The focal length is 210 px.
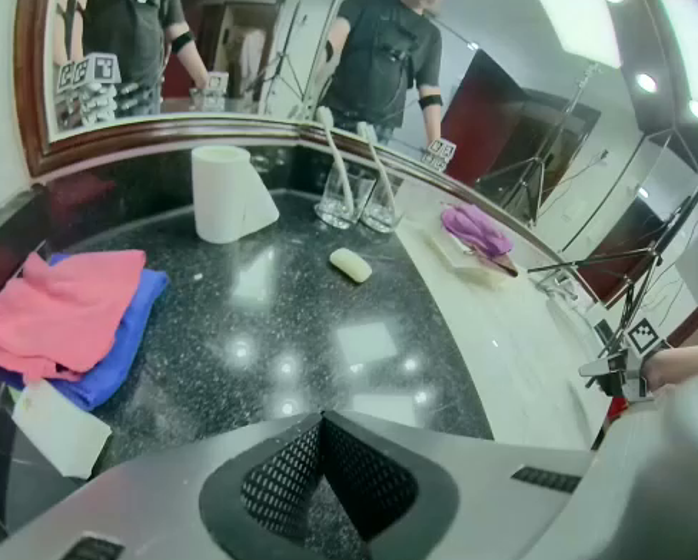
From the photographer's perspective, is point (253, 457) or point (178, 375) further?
point (178, 375)

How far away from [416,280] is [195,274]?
0.317m

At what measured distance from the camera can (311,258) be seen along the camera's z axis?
287 millimetres

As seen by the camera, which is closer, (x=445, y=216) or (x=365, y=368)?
(x=365, y=368)

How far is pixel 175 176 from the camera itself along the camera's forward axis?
0.221 meters

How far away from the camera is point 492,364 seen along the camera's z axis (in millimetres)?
280

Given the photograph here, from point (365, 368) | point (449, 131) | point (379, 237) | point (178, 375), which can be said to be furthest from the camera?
point (449, 131)

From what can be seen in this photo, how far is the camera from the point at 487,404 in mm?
222

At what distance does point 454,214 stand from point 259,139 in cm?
39.5

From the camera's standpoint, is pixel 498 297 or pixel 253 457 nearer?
pixel 253 457

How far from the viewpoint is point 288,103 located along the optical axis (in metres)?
0.292

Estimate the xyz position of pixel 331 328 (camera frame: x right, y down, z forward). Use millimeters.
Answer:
(-18, 50, 217)

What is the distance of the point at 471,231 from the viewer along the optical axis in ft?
1.410

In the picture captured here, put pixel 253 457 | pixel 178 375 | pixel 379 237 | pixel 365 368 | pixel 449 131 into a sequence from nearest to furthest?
pixel 253 457 < pixel 178 375 < pixel 365 368 < pixel 379 237 < pixel 449 131

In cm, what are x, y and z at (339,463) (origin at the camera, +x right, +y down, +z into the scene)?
(-0.2, 8.2, 7.7)

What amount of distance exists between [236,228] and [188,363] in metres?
0.175

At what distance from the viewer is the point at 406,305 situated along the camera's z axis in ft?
0.966

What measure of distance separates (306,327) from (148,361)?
14.6cm

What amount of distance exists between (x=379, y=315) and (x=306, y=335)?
0.325ft

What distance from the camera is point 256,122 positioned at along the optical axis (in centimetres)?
27.2

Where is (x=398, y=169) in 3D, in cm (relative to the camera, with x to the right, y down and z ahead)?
(10.6, -23.1, 43.2)

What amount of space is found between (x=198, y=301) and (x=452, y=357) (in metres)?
0.302

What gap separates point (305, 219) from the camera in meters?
0.357
